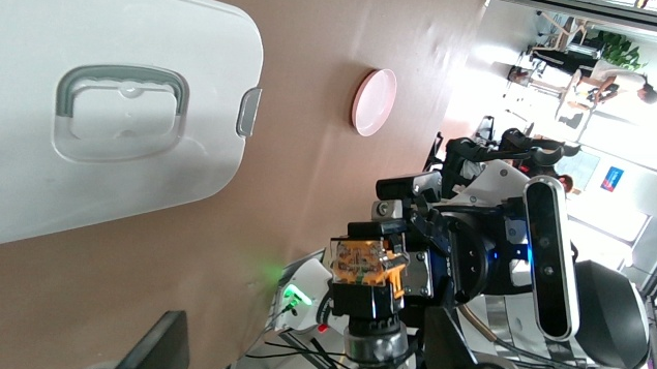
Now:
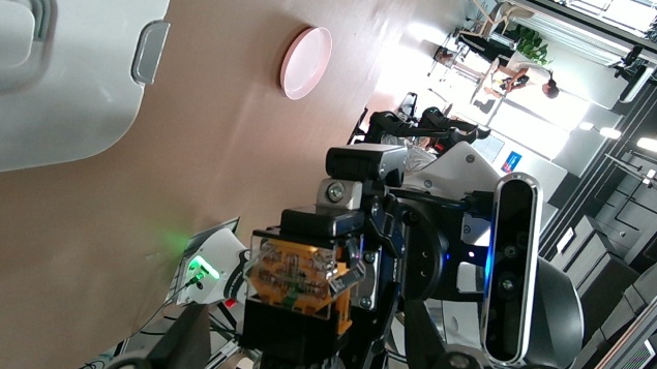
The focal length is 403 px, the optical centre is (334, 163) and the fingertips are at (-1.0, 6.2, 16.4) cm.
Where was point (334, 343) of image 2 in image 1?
[392, 305]
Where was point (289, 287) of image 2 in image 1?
[357, 270]
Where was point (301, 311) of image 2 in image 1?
[367, 284]
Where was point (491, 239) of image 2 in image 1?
[527, 234]
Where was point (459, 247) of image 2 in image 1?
[507, 247]
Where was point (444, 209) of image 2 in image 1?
[486, 216]
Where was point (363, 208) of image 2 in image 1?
[405, 217]
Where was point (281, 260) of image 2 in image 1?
[351, 254]
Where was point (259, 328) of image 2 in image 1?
[343, 300]
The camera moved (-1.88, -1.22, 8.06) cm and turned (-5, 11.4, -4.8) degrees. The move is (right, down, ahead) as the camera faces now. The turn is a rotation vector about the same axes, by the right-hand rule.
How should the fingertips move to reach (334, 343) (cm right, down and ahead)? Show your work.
Match in image 1: (392, 305)
Lens distortion: small
Without the rotation = (392, 305) rotated by (5, -11.4, 4.8) degrees = (301, 267)
Disparity in y = 267 - 343 = -76 px
Pixels from centre = 267 - 163 = 104 px
Depth = (focal length * move down - pixels from centre * move ahead) / disparity = (403 * (-1.22) - 104 * 8.06) / (-76) = (-491.66 - 838.24) / (-76) = -1329.9 / (-76) = 17.5 cm
Right of the camera = (x - centre x) * depth / focal length = (334 - 334) * 17.5 / 403 = 0.0 cm
Down from the camera = (y - centre y) * depth / focal length = (343 - 163) * 17.5 / 403 = 7.8 cm
Offset = (right, down, depth) - fingertips = (0.0, 7.8, 17.5) - (-1.0, 6.2, 16.4) = (1.0, 1.6, 1.1) cm
Between the fingers? maybe
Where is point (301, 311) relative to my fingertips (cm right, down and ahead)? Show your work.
Match in image 1: (367, 284)
Lens distortion: small
Without the rotation = (367, 284) rotated by (5, -11.4, 4.8) degrees = (278, 246)
Disparity in y = 246 - 311 = -65 px
Pixels from centre = 246 - 163 = 83 px
Depth = (focal length * move down - pixels from centre * move ahead) / disparity = (403 * (-1.22) - 83 * 8.06) / (-65) = (-491.66 - 668.98) / (-65) = -1160.64 / (-65) = 17.9 cm
Right of the camera = (x - centre x) * depth / focal length = (301 - 334) * 17.9 / 403 = -1.5 cm
Down from the camera = (y - centre y) * depth / focal length = (311 - 163) * 17.9 / 403 = 6.6 cm
Offset = (right, down, depth) - fingertips = (-1.5, 6.6, 17.9) - (-1.0, 6.2, 16.4) = (-0.5, 0.4, 1.5) cm
Between the fingers? maybe
